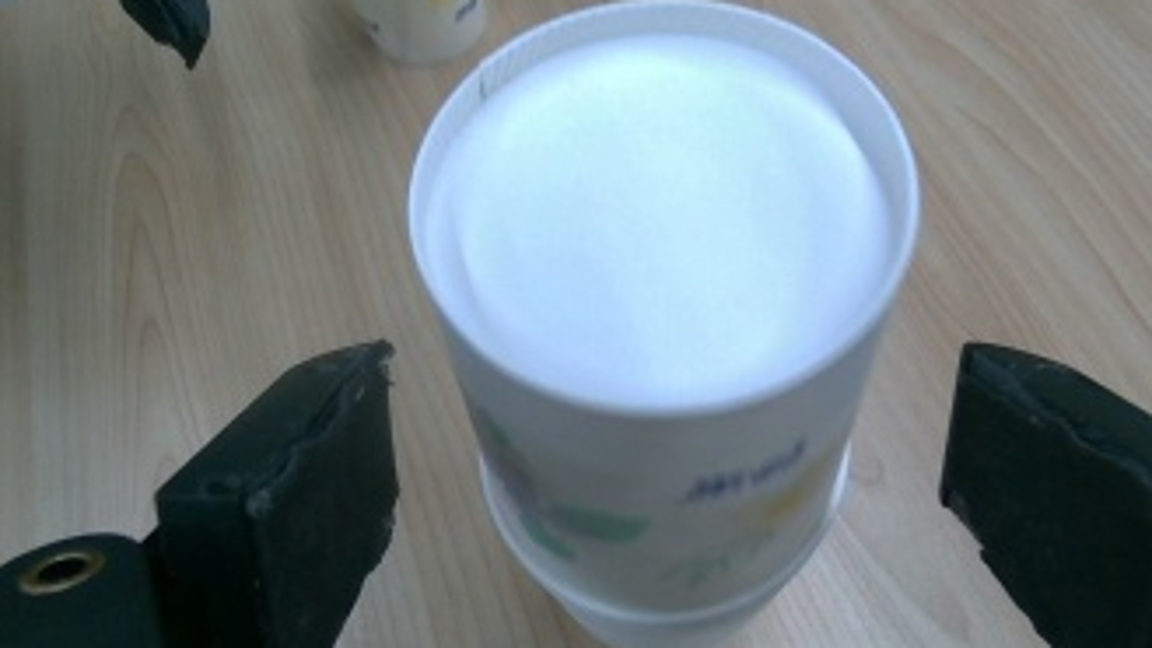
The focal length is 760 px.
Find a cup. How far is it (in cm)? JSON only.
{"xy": [663, 194], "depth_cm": 9.2}
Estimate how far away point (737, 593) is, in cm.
13.3
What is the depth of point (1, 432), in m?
0.274
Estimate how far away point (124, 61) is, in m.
0.352
